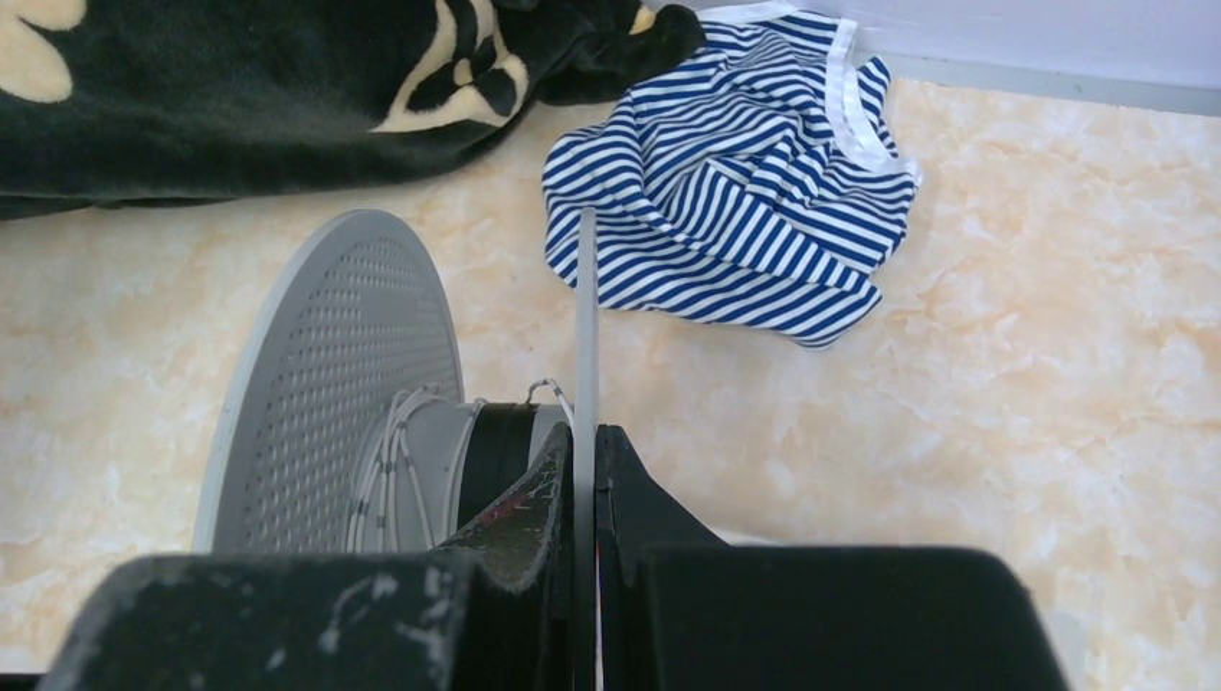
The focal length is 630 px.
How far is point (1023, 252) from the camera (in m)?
0.396
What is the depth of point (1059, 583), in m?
0.347
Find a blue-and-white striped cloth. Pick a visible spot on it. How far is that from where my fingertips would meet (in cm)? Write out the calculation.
Where the fingertips would meet: pixel (594, 436), depth ≈ 14.9 cm
Blue-and-white striped cloth: pixel (748, 183), depth ≈ 38.5 cm
Forward = object depth - fingertip depth = 38.5 - 14.9 = 23.6 cm
Right of the fingertips ≈ 8.9 cm
Down from the fingertips ≈ -12.3 cm
Distance = sqrt(forward^2 + right^2 + down^2) = sqrt(23.6^2 + 8.9^2 + (-12.3)^2) = 28.1 cm
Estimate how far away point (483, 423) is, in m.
0.176
